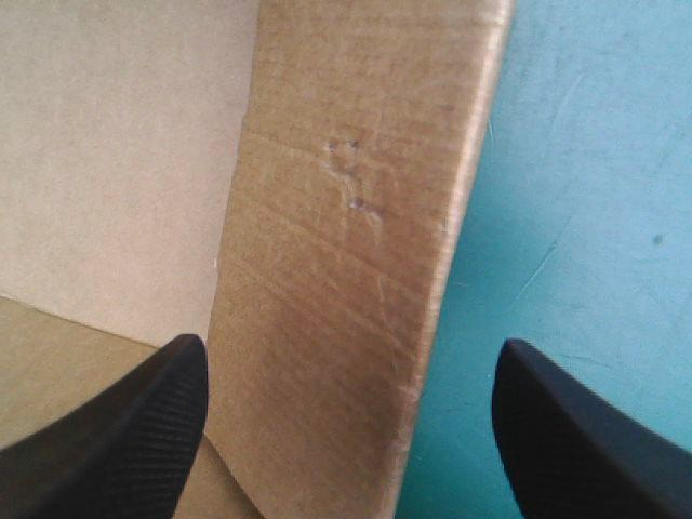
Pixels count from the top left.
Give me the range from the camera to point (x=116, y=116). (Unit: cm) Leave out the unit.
24.4
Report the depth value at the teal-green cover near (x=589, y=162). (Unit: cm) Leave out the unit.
20.7
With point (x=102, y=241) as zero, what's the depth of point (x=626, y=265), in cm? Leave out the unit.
-4.4
